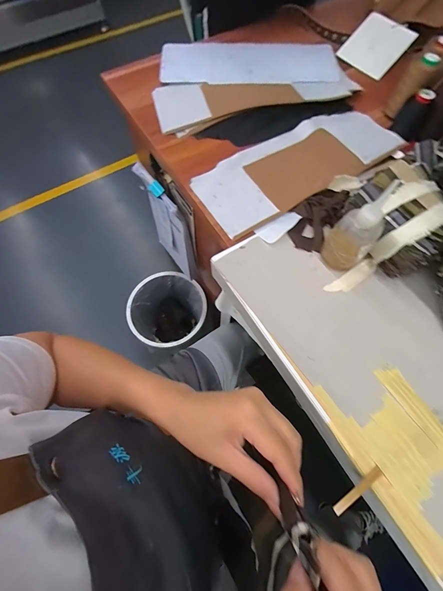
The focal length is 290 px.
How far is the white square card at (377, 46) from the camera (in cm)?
71.6
